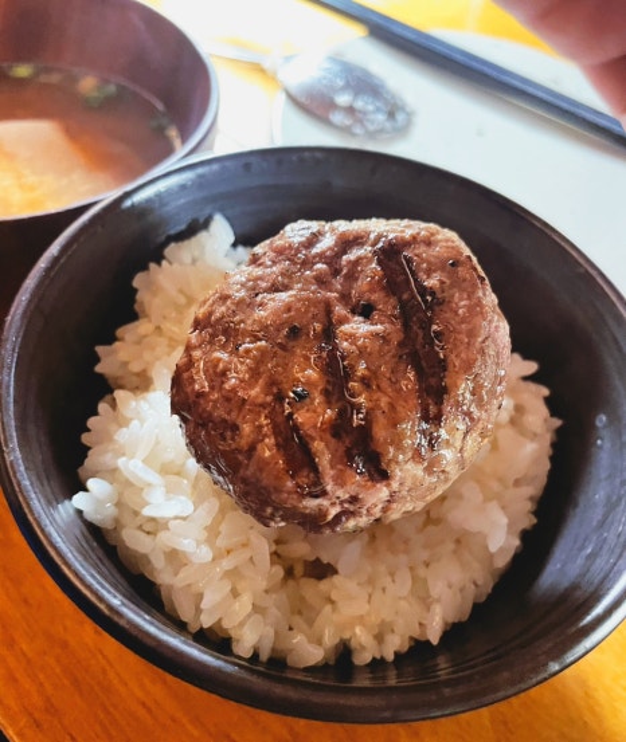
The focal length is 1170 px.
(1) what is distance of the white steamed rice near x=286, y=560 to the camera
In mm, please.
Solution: 262 millimeters
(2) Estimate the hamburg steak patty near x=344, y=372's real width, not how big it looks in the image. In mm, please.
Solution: 68 millimeters
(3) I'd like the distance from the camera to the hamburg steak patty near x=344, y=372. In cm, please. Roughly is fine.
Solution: 23 centimeters
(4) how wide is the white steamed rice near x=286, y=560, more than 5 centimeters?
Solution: yep
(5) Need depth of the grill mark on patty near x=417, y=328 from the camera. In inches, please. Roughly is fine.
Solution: 9 inches
